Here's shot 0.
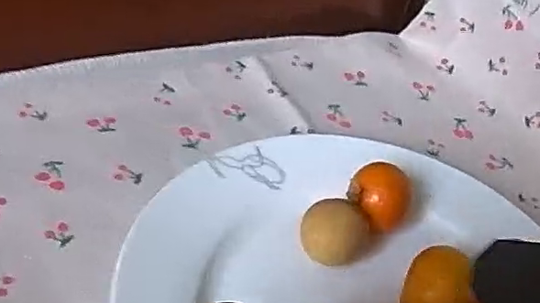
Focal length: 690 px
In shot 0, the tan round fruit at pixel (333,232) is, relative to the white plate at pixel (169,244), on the right.
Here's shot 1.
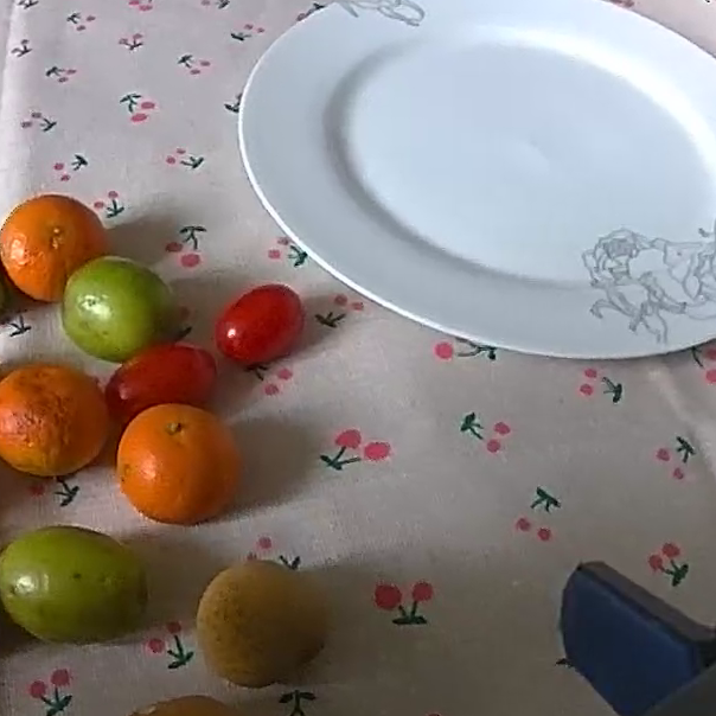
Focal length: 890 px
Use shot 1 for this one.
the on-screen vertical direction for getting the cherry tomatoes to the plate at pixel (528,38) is up
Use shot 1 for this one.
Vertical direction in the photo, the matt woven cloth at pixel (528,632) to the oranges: up.
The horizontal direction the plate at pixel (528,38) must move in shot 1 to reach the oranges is left.
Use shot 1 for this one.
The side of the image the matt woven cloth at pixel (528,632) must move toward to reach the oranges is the left.
